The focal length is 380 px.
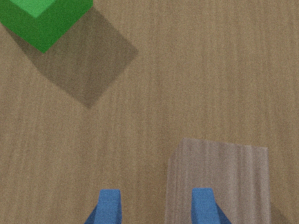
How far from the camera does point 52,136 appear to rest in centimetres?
19.6

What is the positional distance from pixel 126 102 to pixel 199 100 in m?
0.04

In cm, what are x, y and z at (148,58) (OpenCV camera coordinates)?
(0.0, -3.1, 22.2)

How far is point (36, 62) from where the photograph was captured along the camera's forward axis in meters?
0.21

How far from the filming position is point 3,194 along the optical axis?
0.595ft

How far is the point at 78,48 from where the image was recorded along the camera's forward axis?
0.22m

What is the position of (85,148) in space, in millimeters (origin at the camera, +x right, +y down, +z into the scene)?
(-33, 19, 196)

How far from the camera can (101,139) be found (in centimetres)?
19.9

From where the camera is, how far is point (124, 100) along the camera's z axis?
210 millimetres

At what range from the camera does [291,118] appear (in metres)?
0.22

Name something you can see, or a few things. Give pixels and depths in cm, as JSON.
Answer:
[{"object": "cube", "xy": [229, 184], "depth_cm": 15.8}]

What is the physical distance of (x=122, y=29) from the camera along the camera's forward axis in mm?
228
